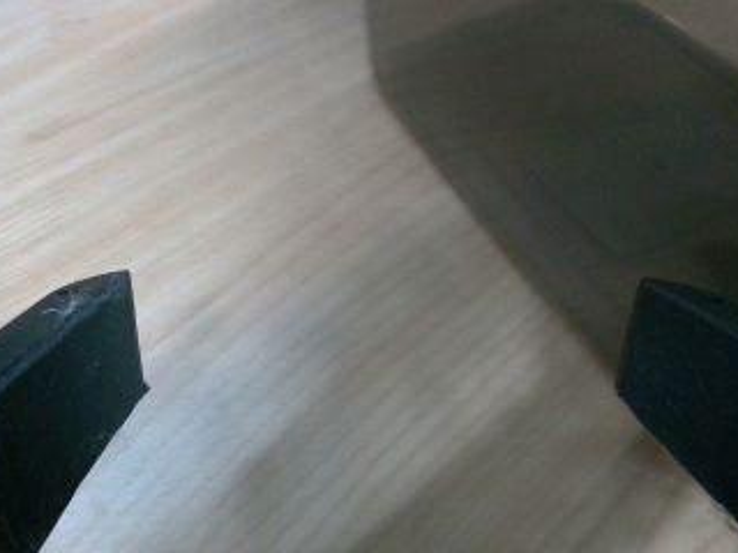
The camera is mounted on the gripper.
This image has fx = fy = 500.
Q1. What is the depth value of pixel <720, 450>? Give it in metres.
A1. 0.073 metres from the camera.

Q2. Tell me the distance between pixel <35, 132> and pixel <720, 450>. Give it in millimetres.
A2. approx 222 millimetres

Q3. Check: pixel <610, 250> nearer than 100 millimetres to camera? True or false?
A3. false

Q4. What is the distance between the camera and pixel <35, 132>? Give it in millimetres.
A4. Roughly 182 millimetres.

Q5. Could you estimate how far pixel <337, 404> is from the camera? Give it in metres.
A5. About 0.133 metres.

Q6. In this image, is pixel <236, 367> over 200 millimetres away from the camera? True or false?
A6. false

